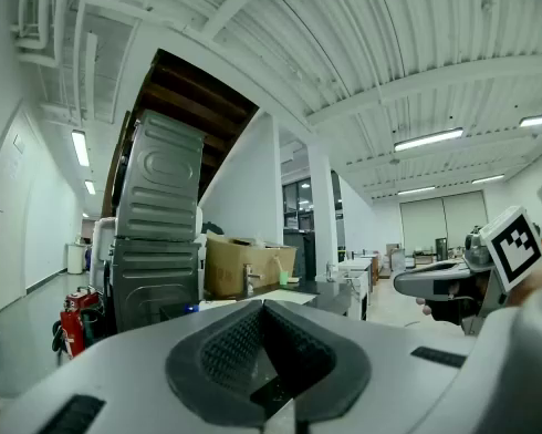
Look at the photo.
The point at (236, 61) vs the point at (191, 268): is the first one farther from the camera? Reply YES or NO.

YES

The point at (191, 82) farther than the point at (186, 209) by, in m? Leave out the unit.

0.28

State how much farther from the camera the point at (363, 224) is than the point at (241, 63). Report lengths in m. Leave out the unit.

3.97

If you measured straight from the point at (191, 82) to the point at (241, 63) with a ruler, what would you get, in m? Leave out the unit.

0.53

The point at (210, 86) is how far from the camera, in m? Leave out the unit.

1.45

